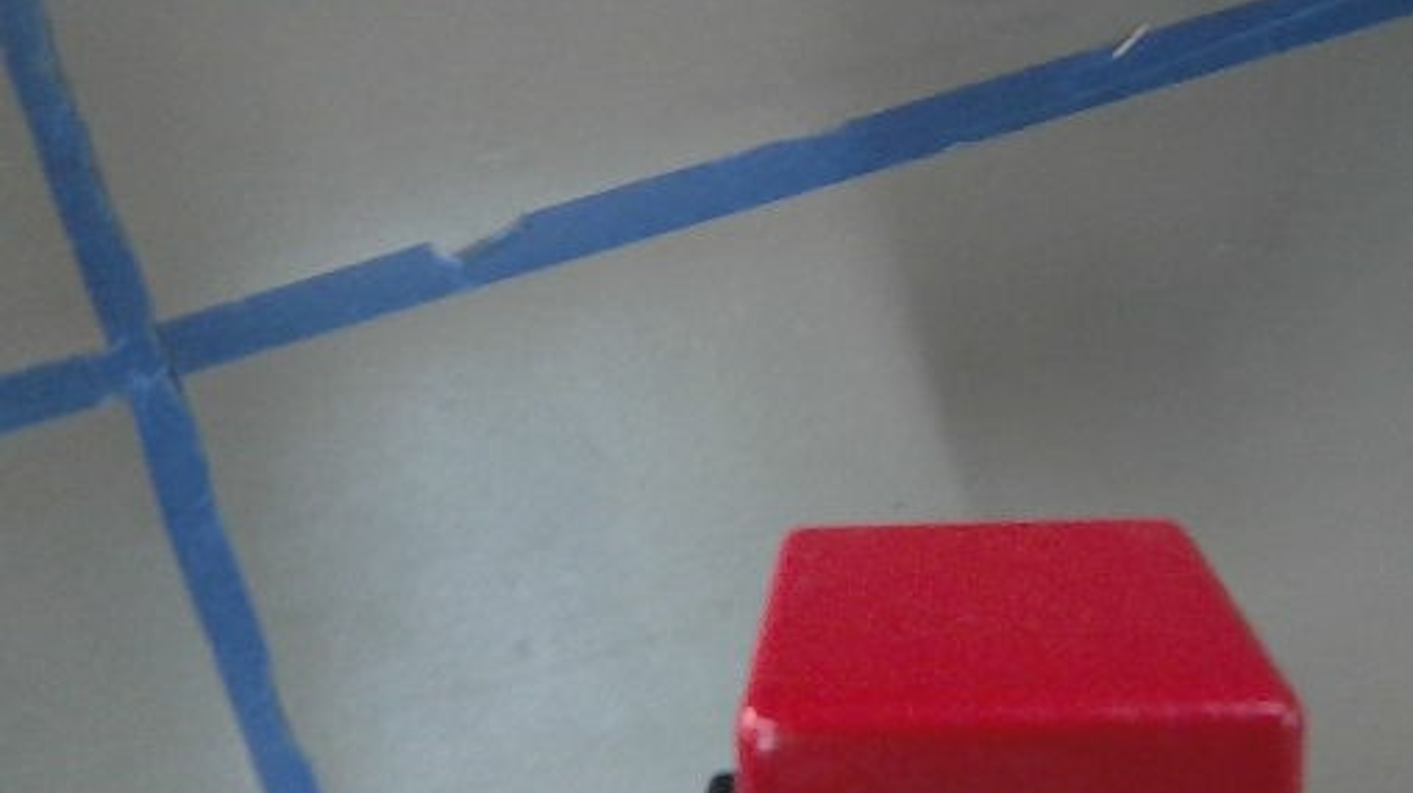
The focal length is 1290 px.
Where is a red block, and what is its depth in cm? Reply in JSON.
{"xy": [1022, 735], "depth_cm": 11.4}
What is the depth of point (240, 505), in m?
0.232
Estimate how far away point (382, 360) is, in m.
0.229
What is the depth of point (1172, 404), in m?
0.237
